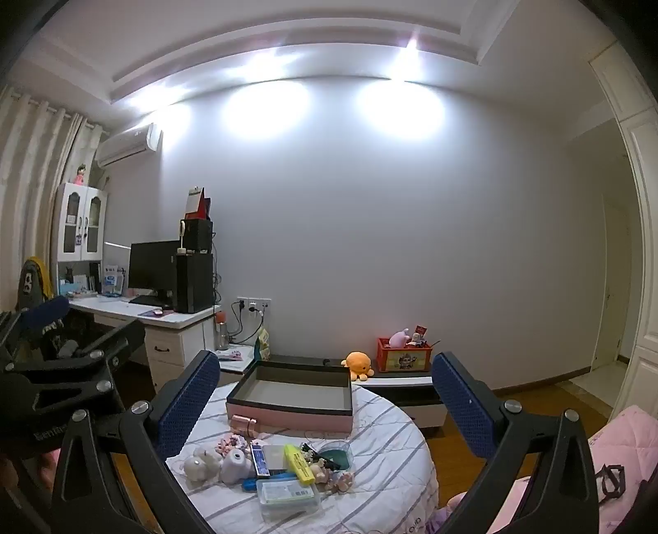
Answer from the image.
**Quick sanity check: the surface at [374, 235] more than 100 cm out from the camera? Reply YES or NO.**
YES

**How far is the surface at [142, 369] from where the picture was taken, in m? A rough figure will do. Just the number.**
1.84

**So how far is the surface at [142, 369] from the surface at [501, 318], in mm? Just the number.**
3124

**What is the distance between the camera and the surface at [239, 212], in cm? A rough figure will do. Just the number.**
163

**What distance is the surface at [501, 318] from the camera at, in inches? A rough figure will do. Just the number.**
62

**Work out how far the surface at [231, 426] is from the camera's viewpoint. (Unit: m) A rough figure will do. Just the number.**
0.43

